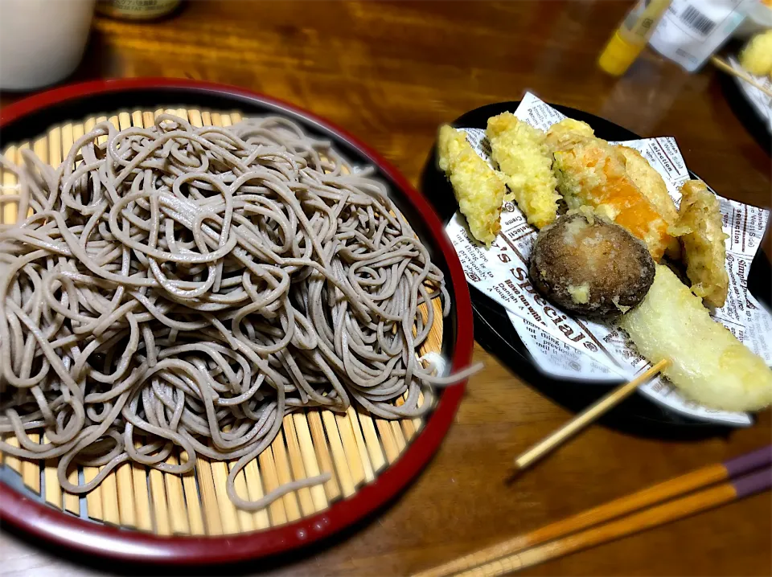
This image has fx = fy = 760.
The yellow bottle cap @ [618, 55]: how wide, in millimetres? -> About 23 mm
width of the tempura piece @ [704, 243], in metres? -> About 0.021 m
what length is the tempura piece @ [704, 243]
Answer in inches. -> About 2.6 in
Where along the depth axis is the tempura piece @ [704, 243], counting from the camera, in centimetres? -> About 38.8 cm
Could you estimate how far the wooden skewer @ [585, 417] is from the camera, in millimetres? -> About 328 mm
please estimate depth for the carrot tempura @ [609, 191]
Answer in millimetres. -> About 395 mm
